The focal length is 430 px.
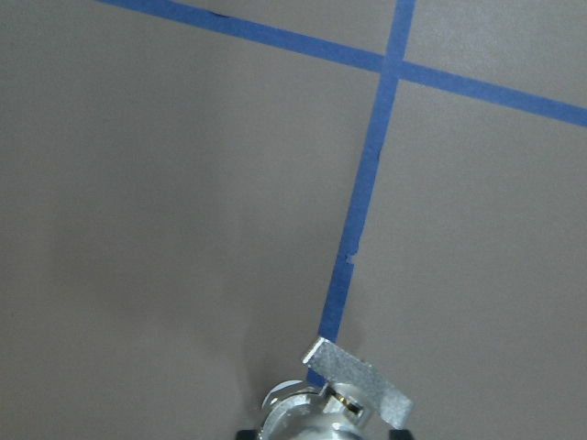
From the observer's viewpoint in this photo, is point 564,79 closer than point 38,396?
No

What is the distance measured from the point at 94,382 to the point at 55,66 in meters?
0.161

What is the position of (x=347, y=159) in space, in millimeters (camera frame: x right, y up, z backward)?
(28, 32, -220)

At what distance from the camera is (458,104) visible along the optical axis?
224mm

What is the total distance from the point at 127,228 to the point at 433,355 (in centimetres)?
16.6

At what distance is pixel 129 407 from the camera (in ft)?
0.683

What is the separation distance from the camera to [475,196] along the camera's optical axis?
0.221 meters

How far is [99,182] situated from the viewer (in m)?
0.215

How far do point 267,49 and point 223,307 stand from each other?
0.135 metres

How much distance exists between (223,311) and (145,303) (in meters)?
0.039

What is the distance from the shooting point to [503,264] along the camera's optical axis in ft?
0.719

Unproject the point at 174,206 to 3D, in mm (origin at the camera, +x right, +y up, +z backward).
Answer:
(-60, 8, -215)

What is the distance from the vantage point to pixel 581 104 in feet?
0.742

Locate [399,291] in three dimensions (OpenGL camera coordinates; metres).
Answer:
(0.054, -0.036, -0.216)

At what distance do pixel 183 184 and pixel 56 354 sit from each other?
0.341 feet

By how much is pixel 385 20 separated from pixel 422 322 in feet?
0.520

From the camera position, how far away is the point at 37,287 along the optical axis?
0.210 meters

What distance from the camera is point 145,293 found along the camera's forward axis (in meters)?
0.212

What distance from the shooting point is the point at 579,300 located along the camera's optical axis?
0.219 meters
